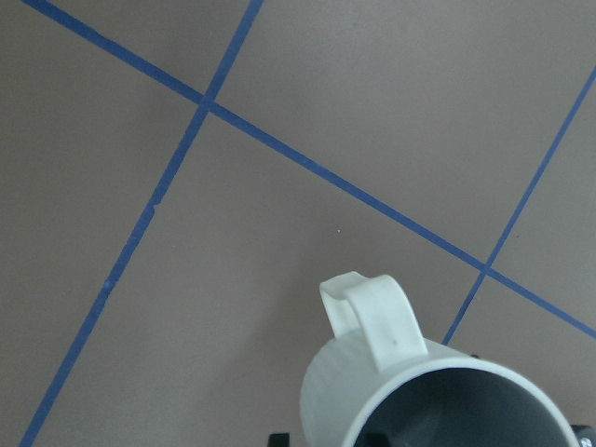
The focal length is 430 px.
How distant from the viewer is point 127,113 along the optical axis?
0.365m

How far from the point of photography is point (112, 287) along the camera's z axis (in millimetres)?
392

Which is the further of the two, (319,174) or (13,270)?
(319,174)

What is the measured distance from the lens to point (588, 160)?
0.563m

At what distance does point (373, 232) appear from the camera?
475 millimetres

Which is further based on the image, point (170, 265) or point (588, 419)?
point (588, 419)

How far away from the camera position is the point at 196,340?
43.2 cm

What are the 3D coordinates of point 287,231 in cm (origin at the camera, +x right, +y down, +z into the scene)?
(-1.1, 0.6, 43.9)

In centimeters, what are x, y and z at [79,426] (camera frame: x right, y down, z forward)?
(-20.8, 19.1, 41.0)

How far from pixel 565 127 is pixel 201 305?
48.6 cm

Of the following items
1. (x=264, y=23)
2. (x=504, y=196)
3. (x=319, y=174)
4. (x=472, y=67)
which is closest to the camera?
(x=264, y=23)

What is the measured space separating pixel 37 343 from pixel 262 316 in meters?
0.205

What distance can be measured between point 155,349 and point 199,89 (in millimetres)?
248

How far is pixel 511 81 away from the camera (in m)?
0.492

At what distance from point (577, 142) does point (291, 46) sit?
39.8 centimetres

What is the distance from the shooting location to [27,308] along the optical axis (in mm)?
372

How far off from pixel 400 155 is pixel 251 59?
185 millimetres

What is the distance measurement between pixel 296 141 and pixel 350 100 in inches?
2.74

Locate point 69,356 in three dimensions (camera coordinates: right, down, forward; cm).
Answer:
(-20.8, 11.9, 39.3)

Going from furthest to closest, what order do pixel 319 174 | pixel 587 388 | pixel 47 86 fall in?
pixel 587 388
pixel 319 174
pixel 47 86

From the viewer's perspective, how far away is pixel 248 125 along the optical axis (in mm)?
402

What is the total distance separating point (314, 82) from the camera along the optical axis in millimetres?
414

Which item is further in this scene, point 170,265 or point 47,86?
point 170,265
